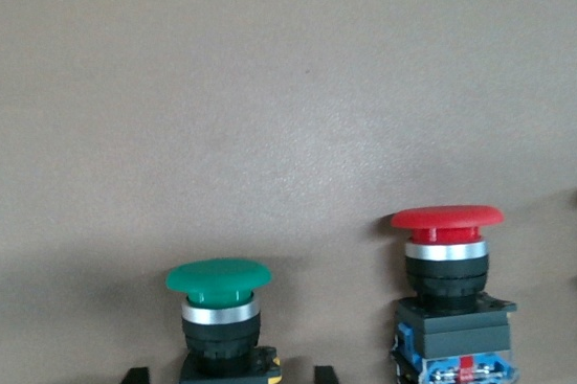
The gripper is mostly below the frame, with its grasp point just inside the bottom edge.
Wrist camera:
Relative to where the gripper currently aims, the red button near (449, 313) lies 8.0 cm right and 3.4 cm up.
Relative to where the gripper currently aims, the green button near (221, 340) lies 0.2 cm left and 2.5 cm up.
